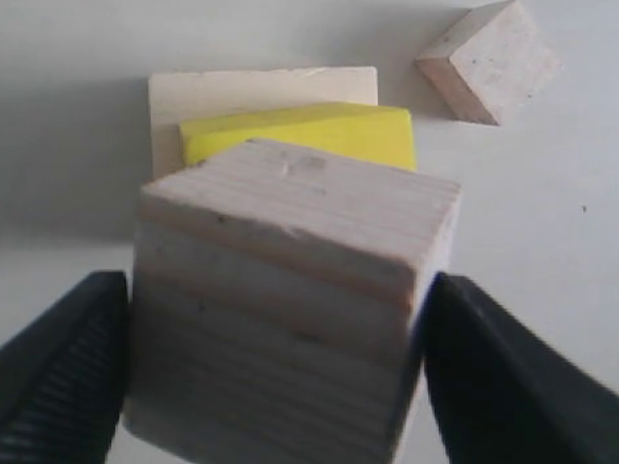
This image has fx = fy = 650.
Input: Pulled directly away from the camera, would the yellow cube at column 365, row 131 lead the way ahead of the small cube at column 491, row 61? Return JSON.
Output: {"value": "no"}
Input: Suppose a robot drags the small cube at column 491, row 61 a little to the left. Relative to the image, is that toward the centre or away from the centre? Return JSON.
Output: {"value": "toward the centre"}
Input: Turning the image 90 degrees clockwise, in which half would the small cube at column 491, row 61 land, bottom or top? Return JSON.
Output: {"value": "bottom"}
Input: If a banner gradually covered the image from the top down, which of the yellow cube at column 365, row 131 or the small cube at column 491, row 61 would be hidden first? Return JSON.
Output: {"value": "the small cube"}
